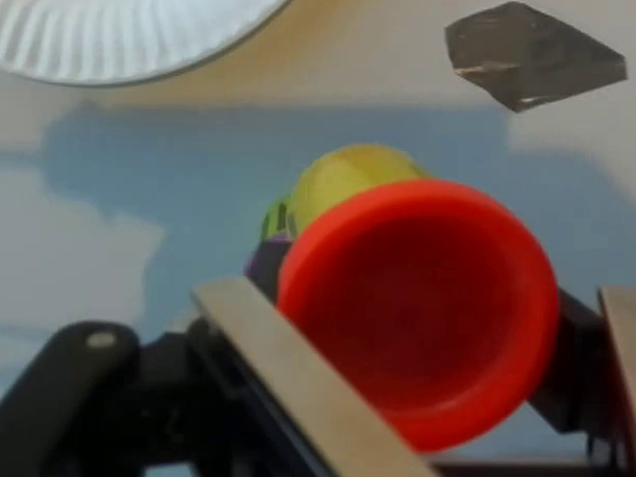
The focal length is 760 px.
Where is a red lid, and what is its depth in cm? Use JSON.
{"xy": [419, 297], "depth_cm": 13.6}
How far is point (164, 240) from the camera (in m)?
0.357
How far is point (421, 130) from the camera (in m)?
0.324
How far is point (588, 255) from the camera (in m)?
0.343
